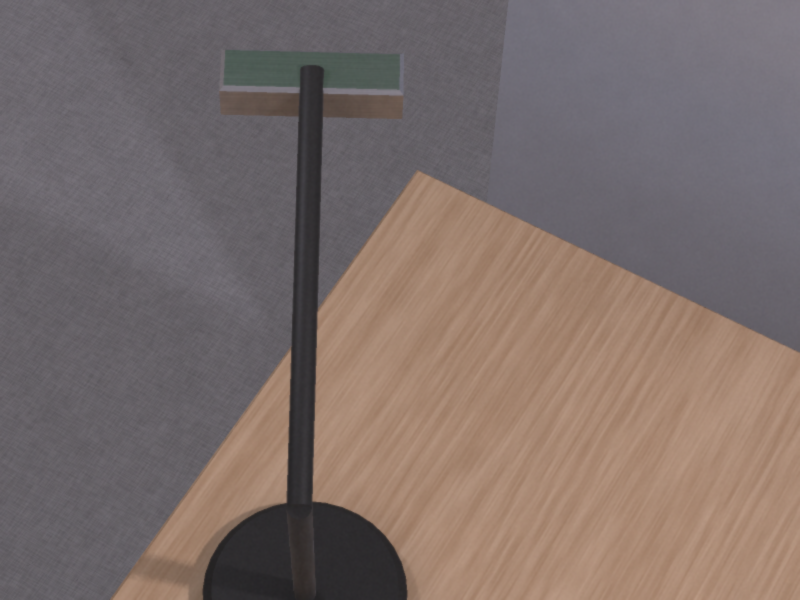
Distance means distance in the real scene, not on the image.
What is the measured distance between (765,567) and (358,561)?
0.760 ft

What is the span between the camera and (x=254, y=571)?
4.088 ft

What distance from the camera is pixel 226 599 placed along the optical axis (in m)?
1.236

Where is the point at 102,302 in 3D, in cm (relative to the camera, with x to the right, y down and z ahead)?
(-32.7, 0.3, 247.5)

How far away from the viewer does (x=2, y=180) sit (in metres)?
2.562

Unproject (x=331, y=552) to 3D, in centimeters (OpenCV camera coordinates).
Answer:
(-3.8, 14.0, 125.4)

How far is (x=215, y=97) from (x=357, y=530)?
4.711 feet

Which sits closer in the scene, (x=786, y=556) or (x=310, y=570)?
(x=310, y=570)

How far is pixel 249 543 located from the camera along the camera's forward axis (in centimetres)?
125.5

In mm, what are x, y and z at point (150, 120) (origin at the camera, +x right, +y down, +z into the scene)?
(-289, -208, 2615)

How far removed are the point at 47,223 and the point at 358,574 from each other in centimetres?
135.8

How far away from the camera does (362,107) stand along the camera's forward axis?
1.111 m

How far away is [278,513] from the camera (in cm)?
126.6

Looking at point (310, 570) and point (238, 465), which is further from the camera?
point (238, 465)

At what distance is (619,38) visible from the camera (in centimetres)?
144.9

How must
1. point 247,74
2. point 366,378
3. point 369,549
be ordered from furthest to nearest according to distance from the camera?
point 366,378 > point 369,549 > point 247,74

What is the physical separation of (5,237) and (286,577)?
134.8 cm

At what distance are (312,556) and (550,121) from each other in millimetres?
514

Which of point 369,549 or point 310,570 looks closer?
point 310,570

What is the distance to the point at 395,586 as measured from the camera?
4.080 ft

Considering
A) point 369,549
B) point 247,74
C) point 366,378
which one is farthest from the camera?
point 366,378

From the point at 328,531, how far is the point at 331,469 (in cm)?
5.3

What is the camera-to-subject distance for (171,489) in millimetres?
2351
